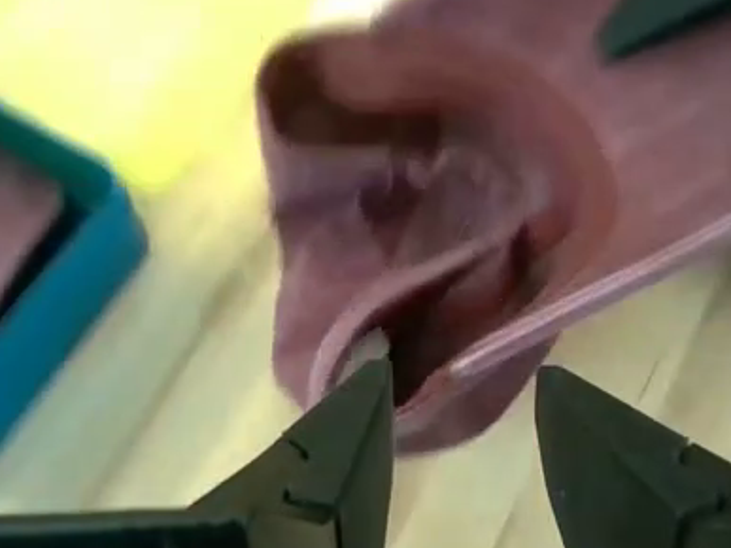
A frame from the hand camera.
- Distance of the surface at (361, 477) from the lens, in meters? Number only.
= 0.071
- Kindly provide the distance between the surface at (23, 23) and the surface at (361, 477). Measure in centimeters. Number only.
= 45.8
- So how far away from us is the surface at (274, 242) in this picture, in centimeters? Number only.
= 35.9
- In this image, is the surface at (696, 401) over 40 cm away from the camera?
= no
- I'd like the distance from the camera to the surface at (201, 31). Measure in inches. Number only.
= 16.3
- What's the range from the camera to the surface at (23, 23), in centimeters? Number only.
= 42.3
